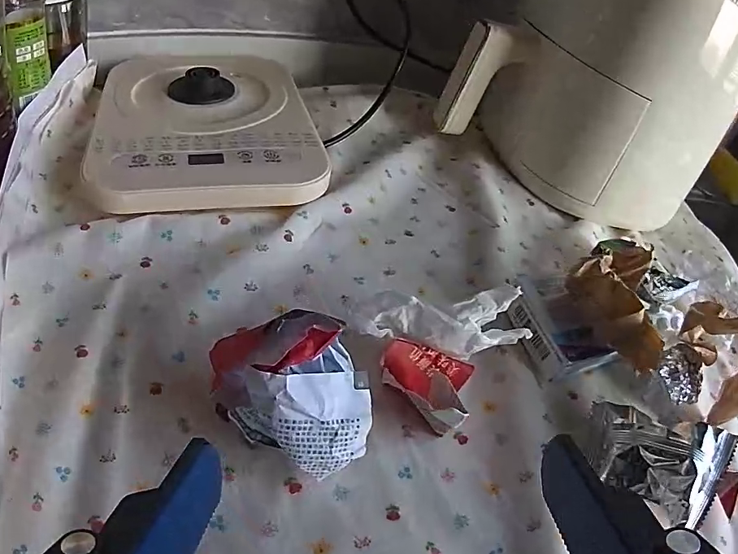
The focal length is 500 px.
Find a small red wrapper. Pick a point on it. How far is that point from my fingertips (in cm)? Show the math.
Where the fingertips would meet: at (376, 442), depth ~ 13.1 cm
Small red wrapper: at (428, 372), depth ~ 24.6 cm
Ahead = object depth - fingertip depth = 24.6 - 13.1 = 11.5 cm
Right of the fingertips ~ 2.5 cm
Down from the fingertips ~ -0.5 cm
Distance = sqrt(ahead**2 + right**2 + down**2) = sqrt(11.5**2 + 2.5**2 + (-0.5)**2) = 11.8 cm
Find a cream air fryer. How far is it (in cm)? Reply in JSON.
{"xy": [621, 91], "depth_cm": 32.7}
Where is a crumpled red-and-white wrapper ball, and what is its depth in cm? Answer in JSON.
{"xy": [292, 396], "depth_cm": 18.5}
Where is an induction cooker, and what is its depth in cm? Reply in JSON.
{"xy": [208, 139], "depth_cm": 32.4}
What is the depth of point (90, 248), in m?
0.255
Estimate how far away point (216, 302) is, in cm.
26.1
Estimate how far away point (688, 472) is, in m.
0.210
